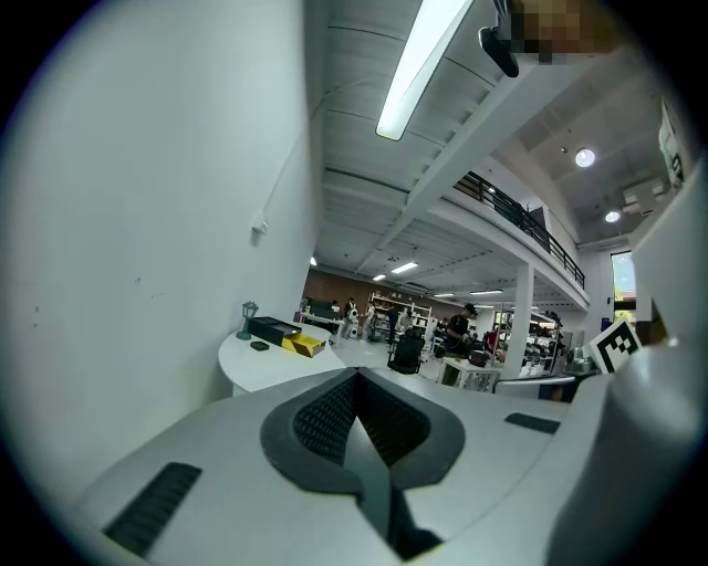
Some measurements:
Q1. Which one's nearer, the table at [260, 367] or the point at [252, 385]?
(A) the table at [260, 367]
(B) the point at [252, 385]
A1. (B)

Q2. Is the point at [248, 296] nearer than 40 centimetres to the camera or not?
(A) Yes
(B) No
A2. (B)

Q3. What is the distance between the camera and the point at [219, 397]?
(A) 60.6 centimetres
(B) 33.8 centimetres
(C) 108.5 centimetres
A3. (A)

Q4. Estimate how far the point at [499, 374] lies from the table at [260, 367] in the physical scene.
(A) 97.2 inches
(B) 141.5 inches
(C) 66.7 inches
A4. (B)

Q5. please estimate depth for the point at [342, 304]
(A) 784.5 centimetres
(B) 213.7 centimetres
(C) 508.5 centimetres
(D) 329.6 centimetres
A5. (C)

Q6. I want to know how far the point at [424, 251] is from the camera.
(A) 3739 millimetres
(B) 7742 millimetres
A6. (A)

